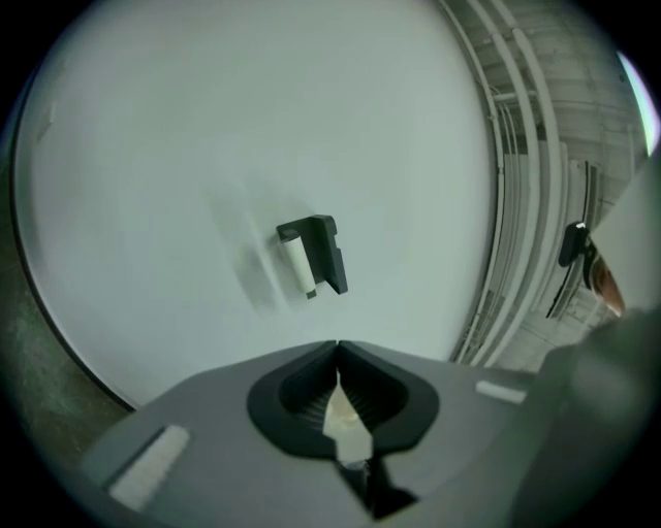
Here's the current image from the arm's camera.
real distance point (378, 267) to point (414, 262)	14 centimeters
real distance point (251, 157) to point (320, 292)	33 centimeters
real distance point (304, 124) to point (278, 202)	17 centimeters
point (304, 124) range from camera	25 centimeters
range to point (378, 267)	41 centimeters
